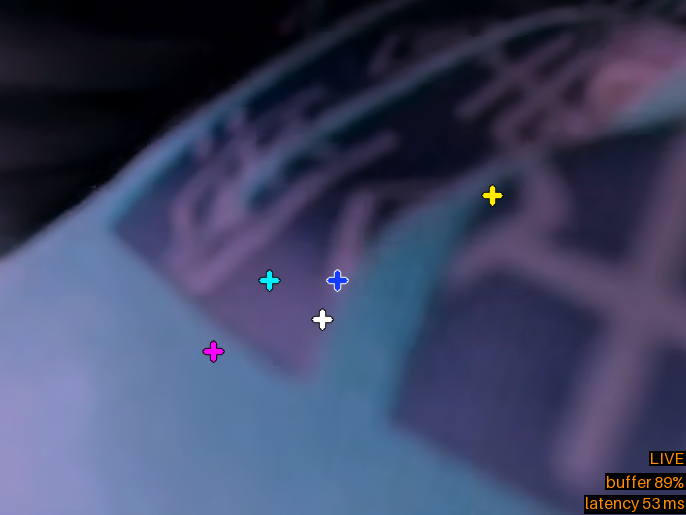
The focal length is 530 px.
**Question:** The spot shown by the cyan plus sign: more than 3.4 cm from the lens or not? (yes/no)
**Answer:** yes

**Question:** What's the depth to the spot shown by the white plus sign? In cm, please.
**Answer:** 6.1

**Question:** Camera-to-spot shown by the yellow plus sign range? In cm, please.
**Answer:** 6.0

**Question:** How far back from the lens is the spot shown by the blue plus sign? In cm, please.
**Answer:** 6.1

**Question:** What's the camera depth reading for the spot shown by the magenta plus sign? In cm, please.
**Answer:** 6.4

